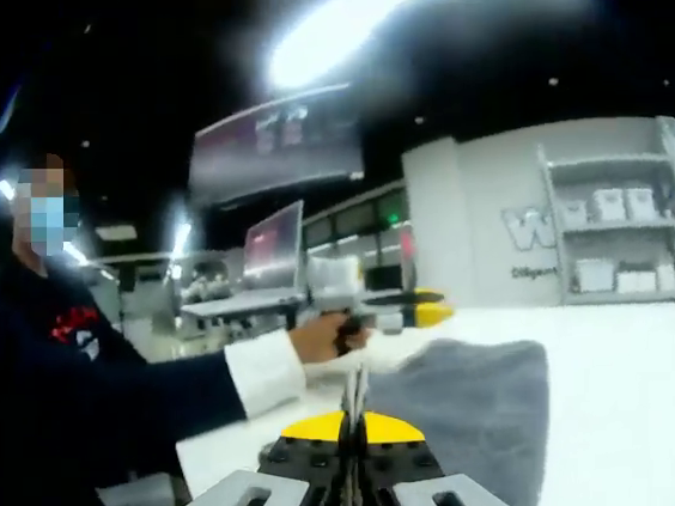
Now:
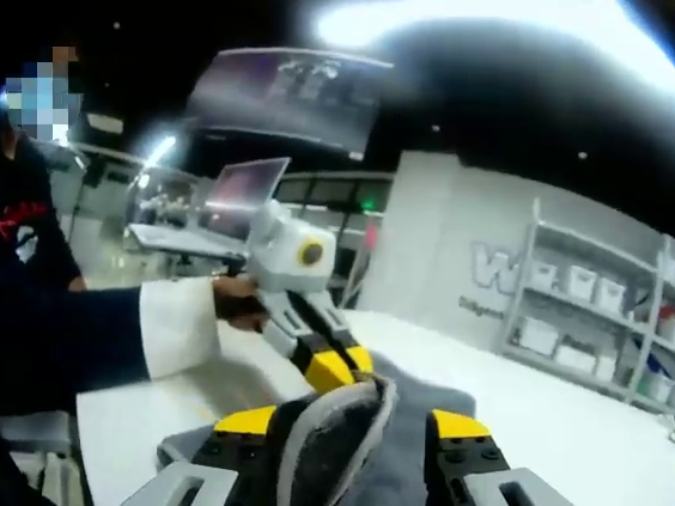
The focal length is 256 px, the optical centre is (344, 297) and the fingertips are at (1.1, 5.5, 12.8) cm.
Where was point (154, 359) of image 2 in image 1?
[249, 399]
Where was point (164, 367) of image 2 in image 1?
[259, 404]
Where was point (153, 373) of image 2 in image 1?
[249, 411]
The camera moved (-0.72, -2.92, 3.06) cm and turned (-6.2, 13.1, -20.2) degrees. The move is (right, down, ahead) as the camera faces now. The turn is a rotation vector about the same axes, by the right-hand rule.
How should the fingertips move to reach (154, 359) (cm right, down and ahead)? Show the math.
Same point in image 1: (249, 399)
Lens distortion: too large to triangulate
Depth by eye: about 19.5 cm
Right of the camera: about -18.7 cm
Down from the camera: about 6.2 cm
Offset = (right, down, depth) - fingertips = (-18.7, 6.2, 19.5) - (1.1, 5.5, 12.8) = (-19.8, 0.7, 6.7) cm
Between the fingers? no
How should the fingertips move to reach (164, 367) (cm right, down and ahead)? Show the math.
Same point in image 1: (259, 404)
Lens distortion: too large to triangulate
Depth by eye: about 20.4 cm
Right of the camera: about -18.2 cm
Down from the camera: about 7.2 cm
Offset = (right, down, depth) - fingertips = (-18.2, 7.2, 20.4) - (1.1, 5.5, 12.8) = (-19.3, 1.7, 7.6) cm
Between the fingers? no
